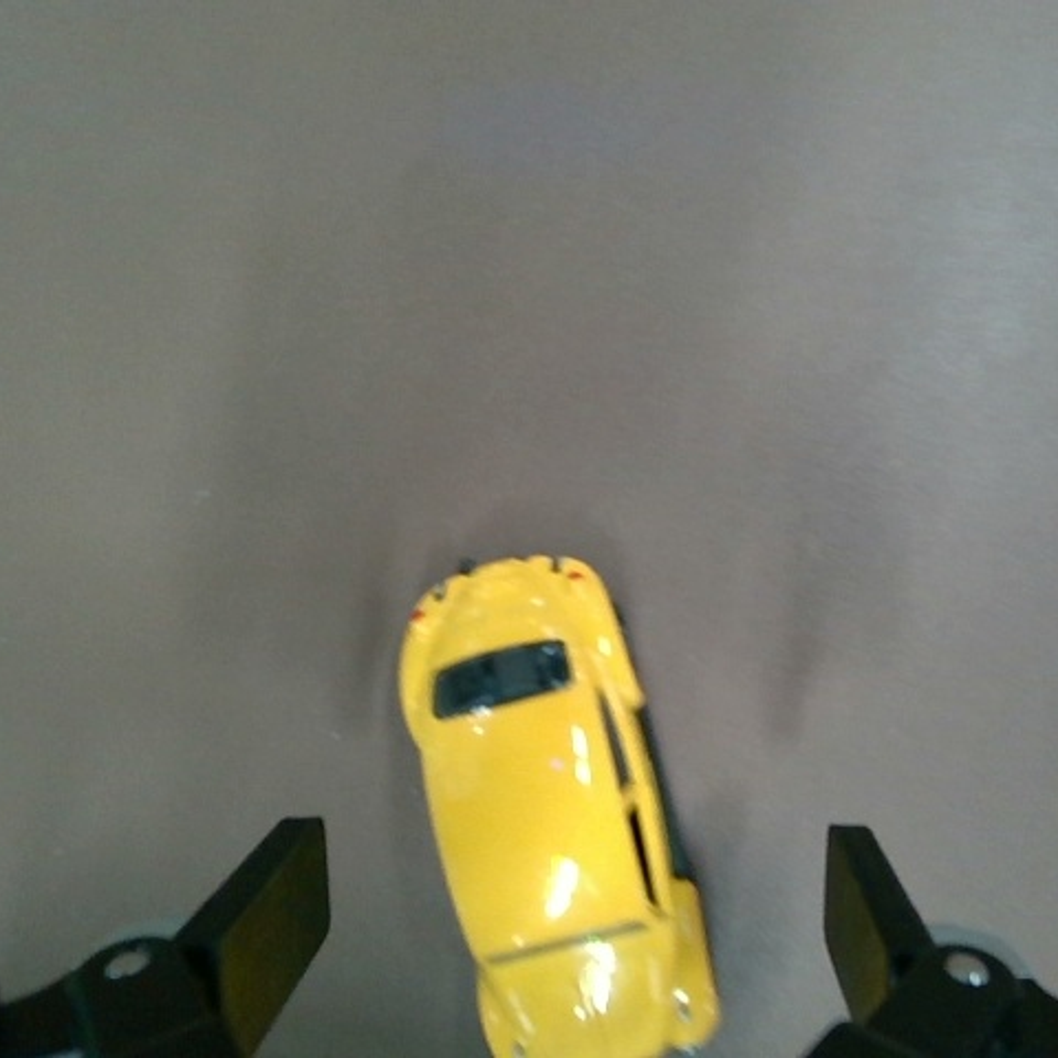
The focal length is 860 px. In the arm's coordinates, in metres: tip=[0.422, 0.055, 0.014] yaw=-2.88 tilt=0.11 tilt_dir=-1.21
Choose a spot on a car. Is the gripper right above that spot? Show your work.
Car: at (536, 794)
Where the gripper would land: (583, 842)
Gap right in the image ≈ -0.008 m
Gap up in the image ≈ 0.013 m
Image right, in the arm's axes = (cos(yaw), sin(yaw)) = (cos(-2.88), sin(-2.88)) = (-0.966, -0.259)
Image up, in the arm's axes = (-sin(yaw), cos(yaw)) = (0.259, -0.966)
Move = gap right · image right + gap up · image up = -0.008 · (-0.966, -0.259) + 0.013 · (0.259, -0.966) = (0.011, -0.010) m
Goal = tip + move = (0.422, 0.055) + (0.011, -0.010) = (0.433, 0.045) m
Length of the move = √(0.011² + (-0.010)²) = 0.015 m
Lined up (within 0.02 m)? 0.015 < 0.02, so yes
